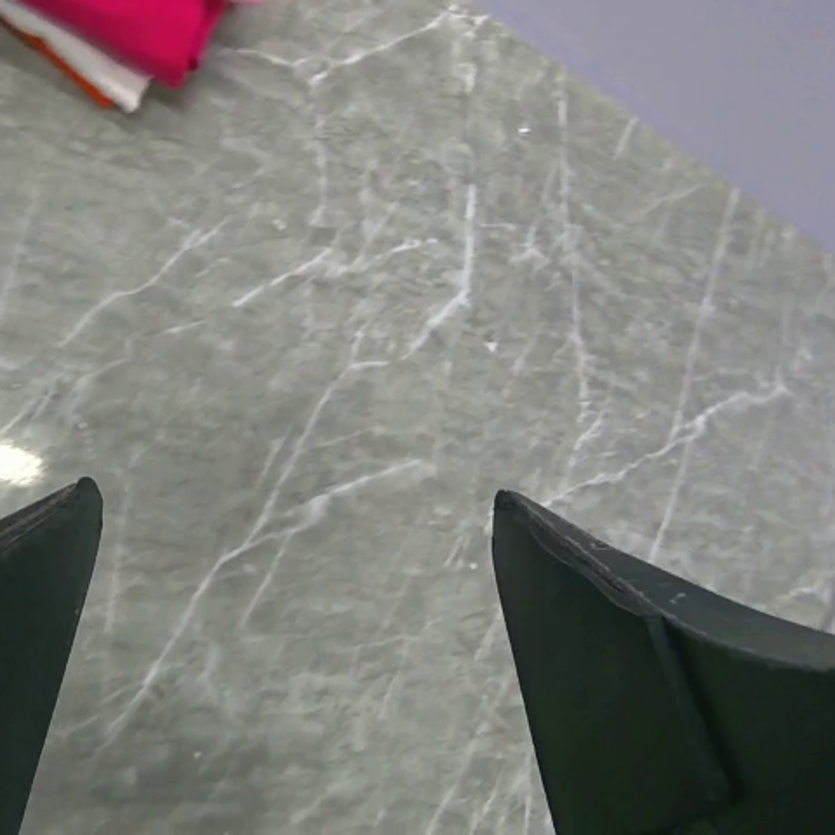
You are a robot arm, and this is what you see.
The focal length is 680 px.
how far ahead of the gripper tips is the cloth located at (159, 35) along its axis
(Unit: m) Approximately 0.290m
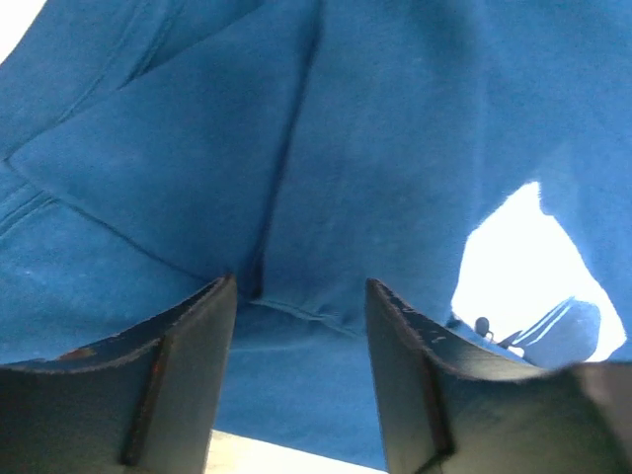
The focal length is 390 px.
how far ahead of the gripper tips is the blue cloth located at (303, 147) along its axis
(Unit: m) Approximately 0.028m
